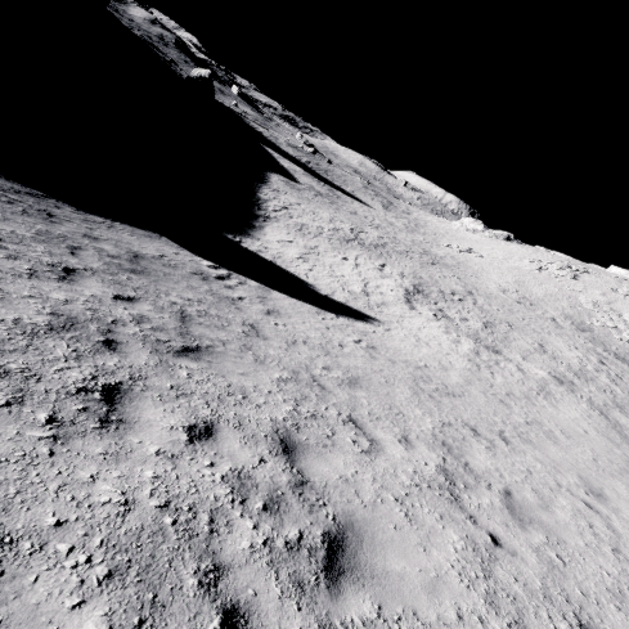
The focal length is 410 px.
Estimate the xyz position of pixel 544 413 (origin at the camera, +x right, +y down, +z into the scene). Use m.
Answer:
(8.18, 3.51, 14.08)

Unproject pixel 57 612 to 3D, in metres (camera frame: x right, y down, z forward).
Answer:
(-1.36, 1.59, 2.22)

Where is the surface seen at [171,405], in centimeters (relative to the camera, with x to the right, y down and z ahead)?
(-168, 109, 496)

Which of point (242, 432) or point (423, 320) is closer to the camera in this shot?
point (242, 432)

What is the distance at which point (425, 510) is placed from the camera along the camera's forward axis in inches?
207

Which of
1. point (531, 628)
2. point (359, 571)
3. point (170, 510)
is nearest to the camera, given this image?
point (170, 510)

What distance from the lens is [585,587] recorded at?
5108 mm

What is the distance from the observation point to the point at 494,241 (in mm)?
68498

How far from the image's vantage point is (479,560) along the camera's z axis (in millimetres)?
4651

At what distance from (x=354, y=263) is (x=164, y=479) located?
25.0 metres

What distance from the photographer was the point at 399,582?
370cm

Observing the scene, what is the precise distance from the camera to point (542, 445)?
1081cm

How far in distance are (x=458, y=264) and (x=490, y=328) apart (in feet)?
77.5

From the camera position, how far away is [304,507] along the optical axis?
13.7 feet

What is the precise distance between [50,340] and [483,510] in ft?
20.8

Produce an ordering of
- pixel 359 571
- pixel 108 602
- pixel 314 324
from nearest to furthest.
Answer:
1. pixel 108 602
2. pixel 359 571
3. pixel 314 324

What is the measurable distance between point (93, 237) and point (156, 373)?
7208 mm

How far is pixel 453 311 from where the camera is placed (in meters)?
25.4

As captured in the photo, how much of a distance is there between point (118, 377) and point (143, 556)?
8.69ft

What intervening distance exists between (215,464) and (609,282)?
6183 centimetres

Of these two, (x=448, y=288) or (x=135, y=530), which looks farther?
(x=448, y=288)

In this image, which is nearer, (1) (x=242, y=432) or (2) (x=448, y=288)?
(1) (x=242, y=432)

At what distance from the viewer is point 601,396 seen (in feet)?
62.3
